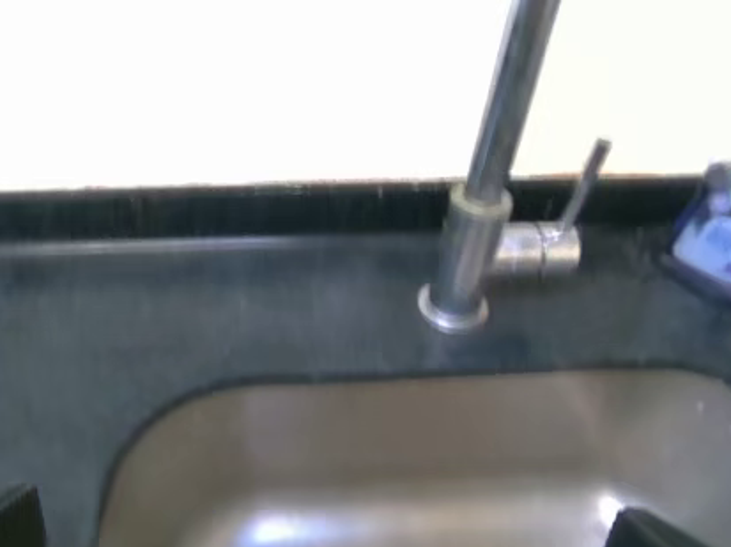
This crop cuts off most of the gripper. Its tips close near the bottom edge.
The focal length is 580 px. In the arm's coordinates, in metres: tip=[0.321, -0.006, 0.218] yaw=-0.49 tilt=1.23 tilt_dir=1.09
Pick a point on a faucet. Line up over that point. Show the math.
Faucet: at (489, 246)
Spot straight below the gripper: below the picture
Error right in the picture ~ 0.095 m
Error up in the picture ~ 0.236 m
Picture right, in the arm's axes = (cos(yaw), sin(yaw)) = (cos(-0.49), sin(-0.49)) = (0.882, -0.471)
Picture up, in the arm's axes = (-sin(yaw), cos(yaw)) = (0.471, 0.882)
Move = error right * picture right + error up * picture up = 0.095 * (0.882, -0.471) + 0.236 * (0.471, 0.882) = (0.195, 0.163) m
New position = tip + move = (0.321, -0.006) + (0.195, 0.163) = (0.516, 0.157) m
Length of the move = sqrt(0.195**2 + 0.163**2) = 0.254 m
Already lined up (within 0.02 m)? 0.254 >= 0.02, so no
